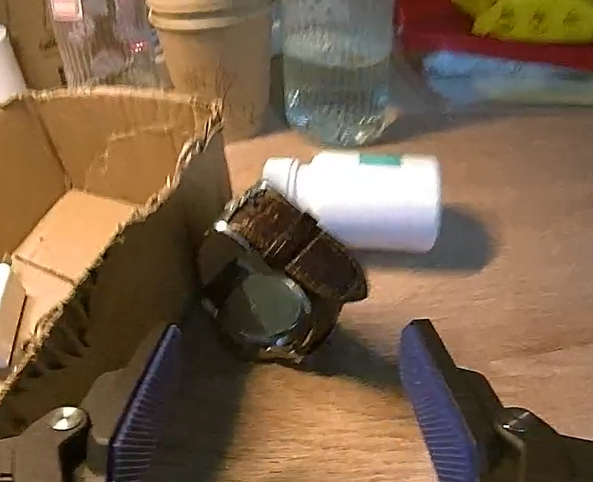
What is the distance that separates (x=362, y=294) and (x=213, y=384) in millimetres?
71

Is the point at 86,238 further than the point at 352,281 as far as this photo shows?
Yes

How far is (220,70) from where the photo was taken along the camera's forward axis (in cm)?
23.6

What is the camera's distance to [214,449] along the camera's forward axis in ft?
0.506

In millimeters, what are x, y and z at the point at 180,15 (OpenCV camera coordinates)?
(-58, -112, 209)

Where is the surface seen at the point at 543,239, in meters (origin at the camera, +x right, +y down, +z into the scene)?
(0.126, 0.001, 0.215)

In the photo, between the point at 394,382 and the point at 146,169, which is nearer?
the point at 394,382

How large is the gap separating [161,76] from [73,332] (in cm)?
21.2

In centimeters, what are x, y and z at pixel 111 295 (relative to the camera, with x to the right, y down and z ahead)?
(-5.4, 1.7, 12.8)

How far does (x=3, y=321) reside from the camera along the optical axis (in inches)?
6.59

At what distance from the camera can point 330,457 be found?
151 millimetres

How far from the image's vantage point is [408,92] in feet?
1.026

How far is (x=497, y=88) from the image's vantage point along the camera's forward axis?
316 mm

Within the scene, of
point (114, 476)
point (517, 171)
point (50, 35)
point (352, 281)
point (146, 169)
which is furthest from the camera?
point (50, 35)

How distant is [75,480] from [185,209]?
0.352 feet

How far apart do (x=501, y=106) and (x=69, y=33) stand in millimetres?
288

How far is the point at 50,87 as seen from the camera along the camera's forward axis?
1.045ft

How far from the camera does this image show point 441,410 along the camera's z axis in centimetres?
8.7

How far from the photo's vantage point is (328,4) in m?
0.208

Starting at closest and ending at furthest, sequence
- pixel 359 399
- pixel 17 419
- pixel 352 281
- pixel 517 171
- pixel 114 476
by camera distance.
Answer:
pixel 114 476, pixel 17 419, pixel 352 281, pixel 359 399, pixel 517 171

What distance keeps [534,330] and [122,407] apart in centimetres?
16.8

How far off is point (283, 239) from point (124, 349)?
6.3cm

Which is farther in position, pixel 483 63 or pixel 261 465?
pixel 483 63
